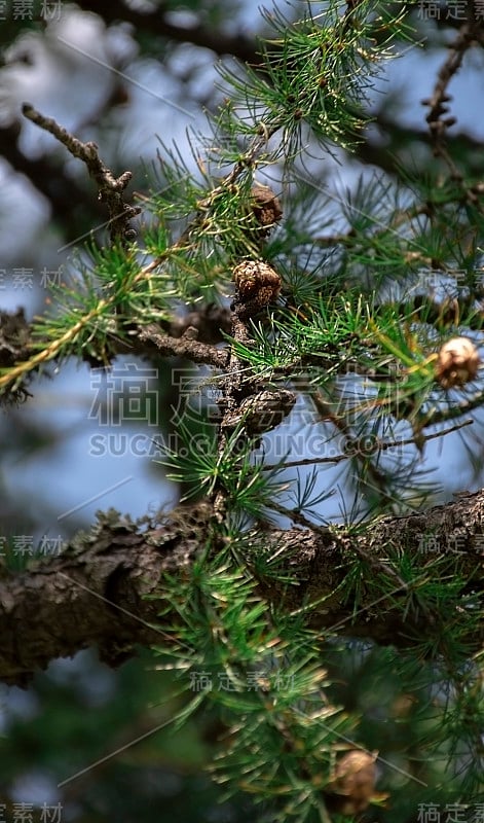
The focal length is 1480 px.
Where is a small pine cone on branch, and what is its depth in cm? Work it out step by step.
Location: (261, 412)
Endpoints: (224, 427), (295, 397)
Apparent size = √((295 - 224)² + (427 - 397)²) = 77 px
Physical size ≈ 3.1 cm
Distance = focal length × physical size / apparent size = 1480 × 3.1 / 77 = 59.6 cm
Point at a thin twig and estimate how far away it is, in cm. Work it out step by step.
Location: (97, 173)
Endpoints: (29, 103), (134, 236)
Apparent size = √((134 - 29)² + (236 - 103)²) = 169 px
Physical size ≈ 6.7 cm
Distance = focal length × physical size / apparent size = 1480 × 6.7 / 169 = 58.7 cm
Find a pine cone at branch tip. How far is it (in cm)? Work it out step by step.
Location: (352, 783)
Endpoints: (340, 814), (367, 752)
Apparent size = √((367 - 340)² + (814 - 752)²) = 68 px
Physical size ≈ 2.3 cm
Distance = focal length × physical size / apparent size = 1480 × 2.3 / 68 = 50.1 cm
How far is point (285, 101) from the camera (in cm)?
62.6
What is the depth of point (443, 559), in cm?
62.2
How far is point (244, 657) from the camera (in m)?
0.535
